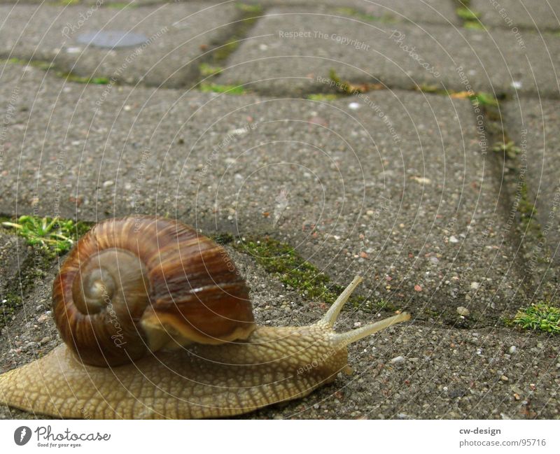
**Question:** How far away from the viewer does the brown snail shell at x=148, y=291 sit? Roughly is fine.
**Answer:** 202 mm

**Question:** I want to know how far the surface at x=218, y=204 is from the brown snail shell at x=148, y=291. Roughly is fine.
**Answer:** 60 mm

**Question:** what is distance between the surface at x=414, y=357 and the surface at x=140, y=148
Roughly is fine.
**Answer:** 111 mm

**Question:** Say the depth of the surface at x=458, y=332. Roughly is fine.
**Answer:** 219 mm

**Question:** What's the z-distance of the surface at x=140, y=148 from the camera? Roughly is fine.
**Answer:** 285 mm

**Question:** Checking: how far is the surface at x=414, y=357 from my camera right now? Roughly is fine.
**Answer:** 212 mm

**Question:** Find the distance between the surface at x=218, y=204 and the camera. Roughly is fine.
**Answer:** 258 mm

